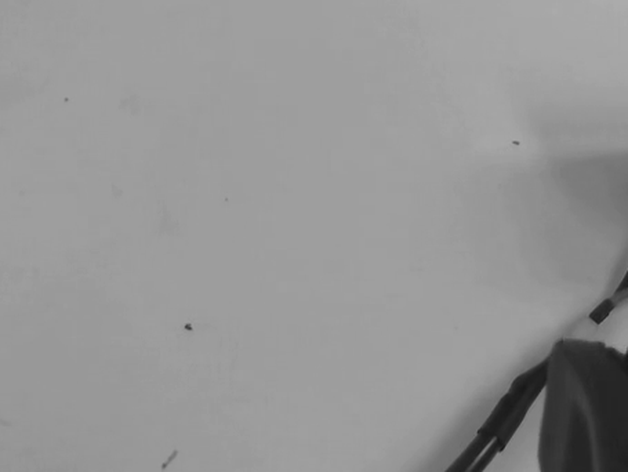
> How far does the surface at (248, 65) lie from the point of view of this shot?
roughly 44.1 centimetres
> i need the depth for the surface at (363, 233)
roughly 34.0 centimetres
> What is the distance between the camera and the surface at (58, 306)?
roughly 32.8 centimetres
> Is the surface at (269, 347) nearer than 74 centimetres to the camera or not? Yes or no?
yes
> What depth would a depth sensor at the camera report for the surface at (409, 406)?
roughly 27.9 centimetres
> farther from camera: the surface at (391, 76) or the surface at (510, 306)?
the surface at (391, 76)
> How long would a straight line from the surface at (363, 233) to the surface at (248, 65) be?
roughly 14.5 centimetres
